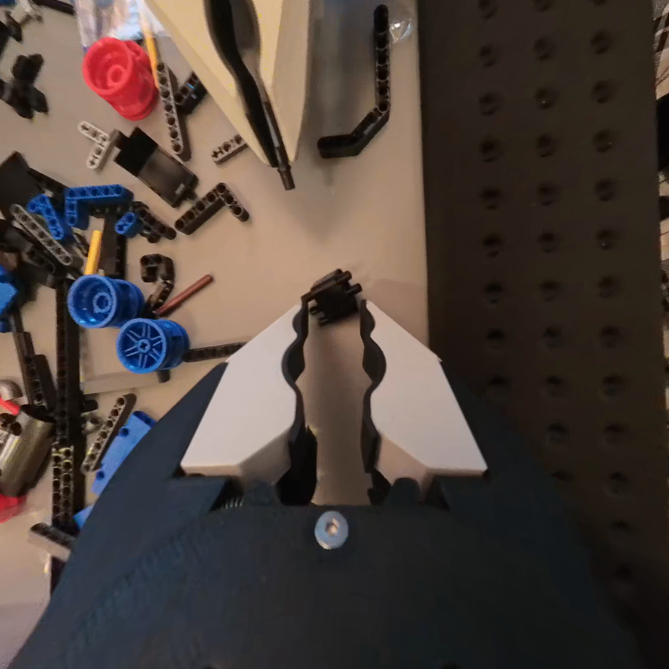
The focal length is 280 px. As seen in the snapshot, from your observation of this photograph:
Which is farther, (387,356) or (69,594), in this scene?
(387,356)

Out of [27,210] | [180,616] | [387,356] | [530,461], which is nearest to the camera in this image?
[180,616]

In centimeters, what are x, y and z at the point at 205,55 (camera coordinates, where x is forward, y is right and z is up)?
(9.2, -4.2, 9.1)

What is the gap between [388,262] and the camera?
0.515ft

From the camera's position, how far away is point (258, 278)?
6.57 inches

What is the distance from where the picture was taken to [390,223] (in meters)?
0.156

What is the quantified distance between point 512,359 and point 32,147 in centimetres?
31.6

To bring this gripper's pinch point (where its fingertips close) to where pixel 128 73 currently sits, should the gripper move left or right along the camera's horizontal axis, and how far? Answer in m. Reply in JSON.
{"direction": "left", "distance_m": 0.112}

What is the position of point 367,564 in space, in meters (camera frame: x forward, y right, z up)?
(0.045, 0.005, -0.037)

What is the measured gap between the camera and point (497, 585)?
0.140 ft

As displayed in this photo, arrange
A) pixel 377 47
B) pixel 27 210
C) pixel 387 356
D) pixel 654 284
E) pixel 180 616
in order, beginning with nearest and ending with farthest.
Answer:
pixel 180 616
pixel 387 356
pixel 654 284
pixel 377 47
pixel 27 210

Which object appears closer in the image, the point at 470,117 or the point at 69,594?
the point at 69,594

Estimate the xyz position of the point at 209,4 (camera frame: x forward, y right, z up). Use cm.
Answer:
(8.7, -3.9, 10.2)

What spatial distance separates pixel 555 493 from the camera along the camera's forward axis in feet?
0.190

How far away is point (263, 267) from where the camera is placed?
6.55 inches

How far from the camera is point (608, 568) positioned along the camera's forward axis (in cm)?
12.6

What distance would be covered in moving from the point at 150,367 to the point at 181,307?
0.130 ft

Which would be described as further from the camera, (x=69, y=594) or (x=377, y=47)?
(x=377, y=47)

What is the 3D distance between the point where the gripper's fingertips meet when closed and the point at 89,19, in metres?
0.224

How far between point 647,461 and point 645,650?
0.084m

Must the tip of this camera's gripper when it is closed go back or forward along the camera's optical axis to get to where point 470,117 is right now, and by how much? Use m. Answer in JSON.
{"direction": "back", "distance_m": 0.019}

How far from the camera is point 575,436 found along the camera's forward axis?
0.127m

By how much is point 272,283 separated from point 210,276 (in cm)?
3.7

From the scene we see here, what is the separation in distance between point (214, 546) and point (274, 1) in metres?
0.139

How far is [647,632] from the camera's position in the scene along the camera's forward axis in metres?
0.124

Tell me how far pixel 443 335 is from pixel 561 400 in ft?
0.193

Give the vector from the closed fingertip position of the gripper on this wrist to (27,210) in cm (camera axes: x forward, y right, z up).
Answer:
(2.7, -19.6, 6.4)
